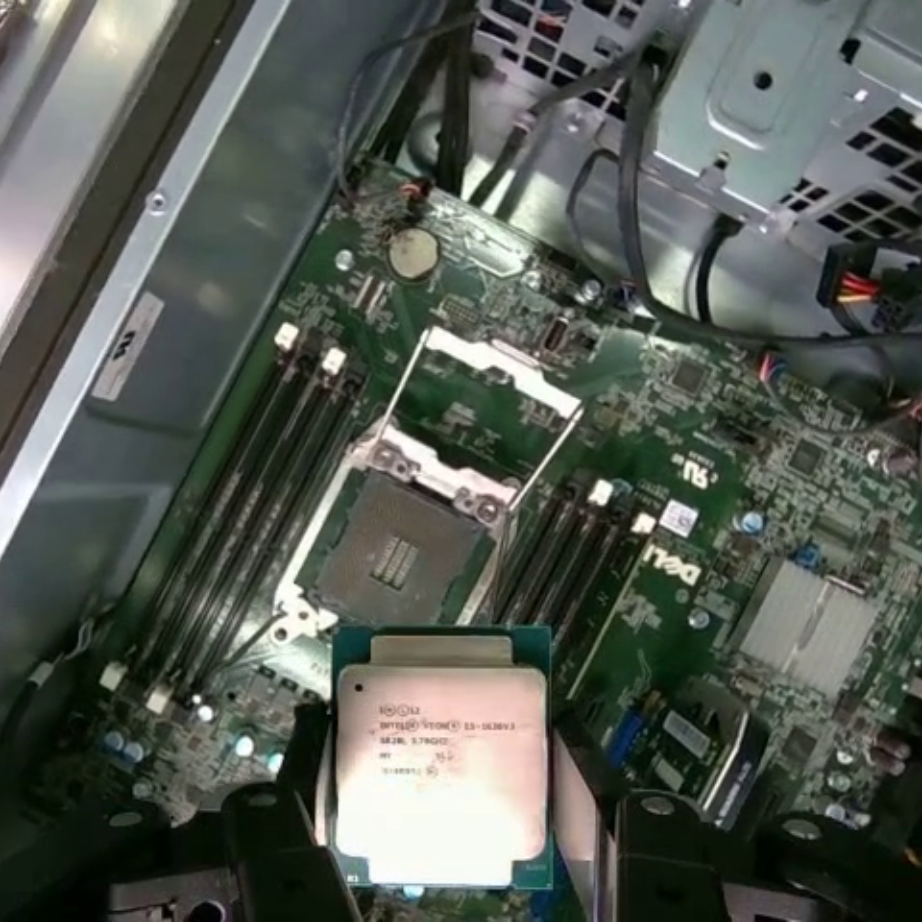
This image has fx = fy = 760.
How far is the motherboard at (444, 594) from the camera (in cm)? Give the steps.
Actual size ~ 30.8 cm
Edges: (191, 472), (870, 800)
Size in the image = sqrt((870 - 191)**2 + (800 - 472)**2) = 754 px
Distance from the camera = focal length * actual size / size in the image = 760 * 30.8 / 754 = 31.0 cm
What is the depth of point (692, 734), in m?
0.26
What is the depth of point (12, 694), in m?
0.25
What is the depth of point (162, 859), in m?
0.10
